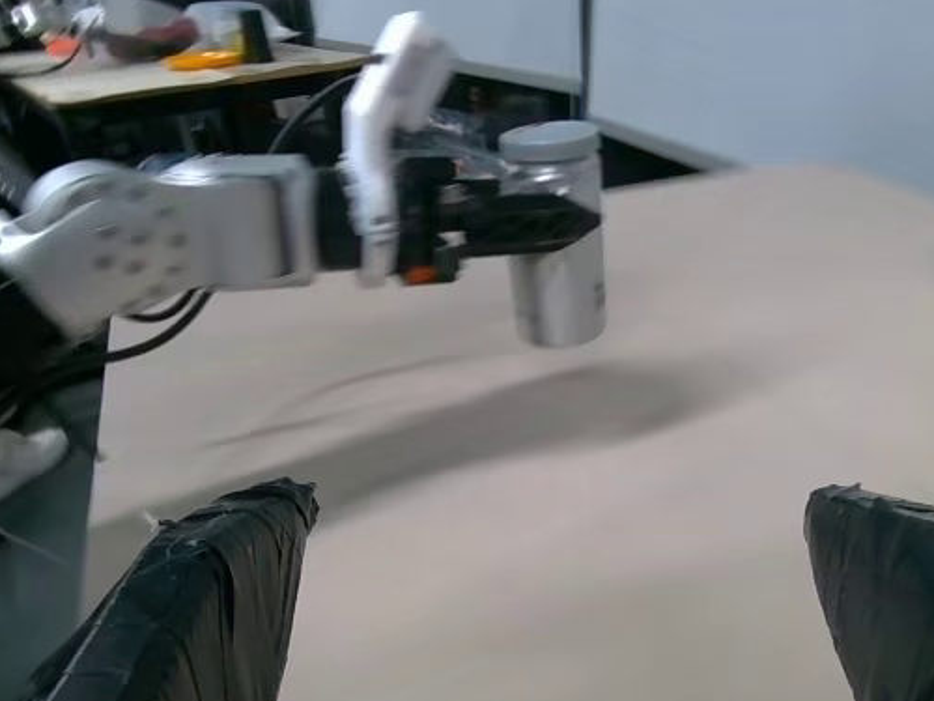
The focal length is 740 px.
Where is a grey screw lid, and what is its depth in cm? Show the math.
Location: (557, 141)
Edge pixels: (499, 142), (598, 142)
Apparent size = 598 - 499 = 99 px
Physical size ~ 4.9 cm
Distance from the camera = focal length * physical size / apparent size = 740 * 4.9 / 99 = 36.6 cm
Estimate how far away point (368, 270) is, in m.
0.339
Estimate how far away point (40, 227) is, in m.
0.281
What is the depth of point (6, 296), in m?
0.282
